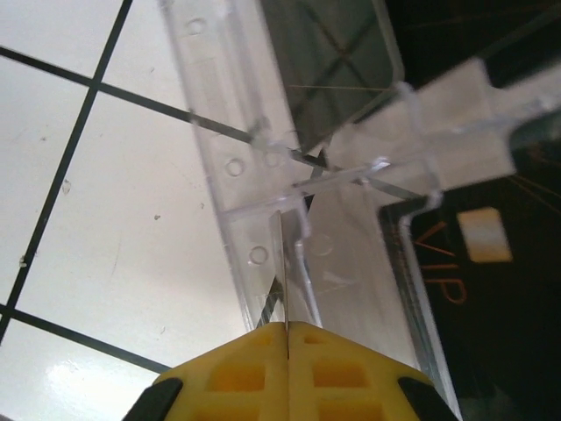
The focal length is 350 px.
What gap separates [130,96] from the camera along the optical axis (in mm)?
144

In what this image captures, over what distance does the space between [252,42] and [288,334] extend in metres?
0.116

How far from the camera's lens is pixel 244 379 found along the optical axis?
72 millimetres

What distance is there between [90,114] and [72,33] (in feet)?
0.117

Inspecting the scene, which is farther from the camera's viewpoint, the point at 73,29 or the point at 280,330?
the point at 73,29

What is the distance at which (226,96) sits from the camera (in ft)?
0.468

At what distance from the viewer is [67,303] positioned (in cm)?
14.1

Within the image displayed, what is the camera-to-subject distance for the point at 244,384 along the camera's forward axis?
7.2 centimetres

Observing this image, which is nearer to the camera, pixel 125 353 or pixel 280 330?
pixel 280 330

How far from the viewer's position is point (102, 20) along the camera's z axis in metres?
0.145

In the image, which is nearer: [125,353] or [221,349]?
[221,349]

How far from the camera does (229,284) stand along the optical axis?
0.141 meters

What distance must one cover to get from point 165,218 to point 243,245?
3.4cm

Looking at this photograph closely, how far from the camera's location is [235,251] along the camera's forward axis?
14.1cm

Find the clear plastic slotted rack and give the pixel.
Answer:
(246,202)

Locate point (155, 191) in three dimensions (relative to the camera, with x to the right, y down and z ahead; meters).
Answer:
(-0.051, -0.009, 0.142)

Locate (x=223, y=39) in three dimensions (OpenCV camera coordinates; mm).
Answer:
(-24, -73, 143)

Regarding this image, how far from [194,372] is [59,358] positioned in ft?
0.355
